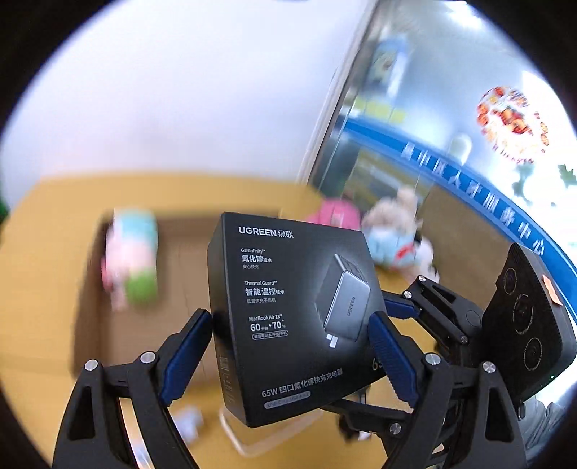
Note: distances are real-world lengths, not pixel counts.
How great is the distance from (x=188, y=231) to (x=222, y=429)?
15.95 inches

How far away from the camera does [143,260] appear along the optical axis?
30.6 cm

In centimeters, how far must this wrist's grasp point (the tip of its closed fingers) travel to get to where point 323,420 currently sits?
26.7

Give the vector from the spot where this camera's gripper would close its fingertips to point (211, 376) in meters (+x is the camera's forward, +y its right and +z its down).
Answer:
(0.140, -0.113, 0.149)

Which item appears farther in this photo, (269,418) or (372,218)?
(372,218)

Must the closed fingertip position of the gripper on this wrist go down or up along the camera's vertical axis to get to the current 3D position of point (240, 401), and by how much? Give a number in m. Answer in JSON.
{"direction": "down", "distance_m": 0.025}

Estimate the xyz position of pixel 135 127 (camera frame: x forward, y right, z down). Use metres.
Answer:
(0.599, -0.590, -0.468)

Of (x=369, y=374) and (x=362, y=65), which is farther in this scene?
(x=362, y=65)

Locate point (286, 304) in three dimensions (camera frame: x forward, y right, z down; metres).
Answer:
(0.093, -0.001, 0.023)

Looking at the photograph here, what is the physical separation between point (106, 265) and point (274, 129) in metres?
0.885

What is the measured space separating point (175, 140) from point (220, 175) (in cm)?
26.5

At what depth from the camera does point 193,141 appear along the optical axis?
0.768 m

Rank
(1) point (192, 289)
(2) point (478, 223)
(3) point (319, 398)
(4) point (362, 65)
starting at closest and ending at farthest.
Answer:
(3) point (319, 398) < (1) point (192, 289) < (2) point (478, 223) < (4) point (362, 65)

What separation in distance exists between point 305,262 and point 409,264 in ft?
1.957

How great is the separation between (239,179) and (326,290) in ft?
3.043

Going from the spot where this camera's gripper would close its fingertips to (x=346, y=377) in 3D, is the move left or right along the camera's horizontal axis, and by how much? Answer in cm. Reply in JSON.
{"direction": "right", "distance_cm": 2.8}

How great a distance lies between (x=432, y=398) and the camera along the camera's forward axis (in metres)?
0.046

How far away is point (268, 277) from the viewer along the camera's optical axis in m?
0.094

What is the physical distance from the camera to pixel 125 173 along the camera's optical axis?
684mm

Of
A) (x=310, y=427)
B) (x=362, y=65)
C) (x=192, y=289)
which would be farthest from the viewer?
(x=362, y=65)

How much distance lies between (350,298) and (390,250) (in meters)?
0.551

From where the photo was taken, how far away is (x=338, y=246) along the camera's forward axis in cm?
12.2

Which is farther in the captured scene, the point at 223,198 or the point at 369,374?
the point at 223,198

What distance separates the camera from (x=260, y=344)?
0.269 feet

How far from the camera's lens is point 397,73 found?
0.676 m

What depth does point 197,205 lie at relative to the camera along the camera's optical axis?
0.650 m

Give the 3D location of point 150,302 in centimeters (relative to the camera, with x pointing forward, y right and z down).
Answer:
(32.7, -24.5, 9.2)
